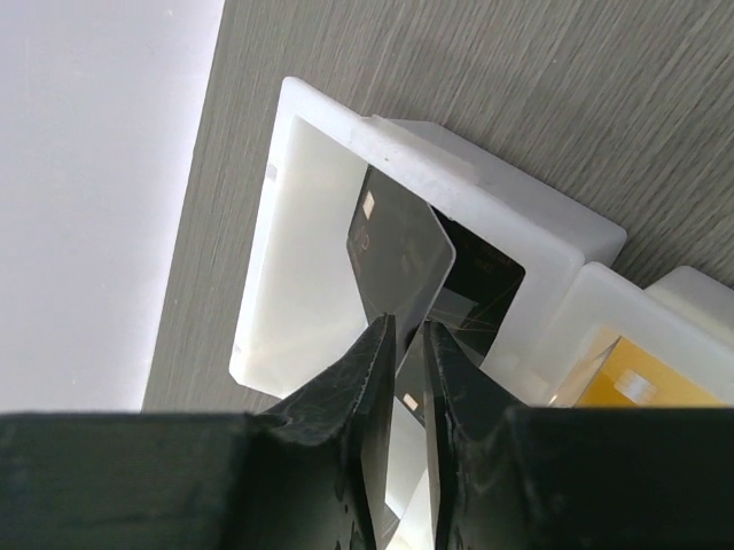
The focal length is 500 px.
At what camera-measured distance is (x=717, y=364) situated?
9.0 centimetres

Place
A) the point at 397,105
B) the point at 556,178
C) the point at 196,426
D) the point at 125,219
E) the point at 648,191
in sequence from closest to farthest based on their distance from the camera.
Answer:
1. the point at 196,426
2. the point at 648,191
3. the point at 556,178
4. the point at 397,105
5. the point at 125,219

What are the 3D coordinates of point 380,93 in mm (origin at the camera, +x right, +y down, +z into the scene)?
(7, -90, 245)

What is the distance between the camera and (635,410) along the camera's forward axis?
3.3 cm

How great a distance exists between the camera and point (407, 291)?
18.4 centimetres

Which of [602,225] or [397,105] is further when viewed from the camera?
[397,105]

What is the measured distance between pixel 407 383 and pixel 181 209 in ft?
0.892

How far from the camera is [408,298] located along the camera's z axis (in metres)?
0.184

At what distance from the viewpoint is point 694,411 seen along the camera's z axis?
33mm

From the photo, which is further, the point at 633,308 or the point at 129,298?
the point at 129,298

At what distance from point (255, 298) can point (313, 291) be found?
0.029 metres

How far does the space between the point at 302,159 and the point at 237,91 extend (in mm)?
177

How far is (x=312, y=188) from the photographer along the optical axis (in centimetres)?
19.7

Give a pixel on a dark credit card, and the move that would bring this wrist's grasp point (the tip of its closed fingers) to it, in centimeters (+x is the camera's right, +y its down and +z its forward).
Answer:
(390, 241), offset (-0.2, -3.1, 4.4)

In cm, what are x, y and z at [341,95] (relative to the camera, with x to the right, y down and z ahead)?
(-1.3, -9.5, 26.4)

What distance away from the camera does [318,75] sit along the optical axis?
0.275 meters

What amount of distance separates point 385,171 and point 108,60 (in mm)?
272

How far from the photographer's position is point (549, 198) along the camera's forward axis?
17.1 centimetres
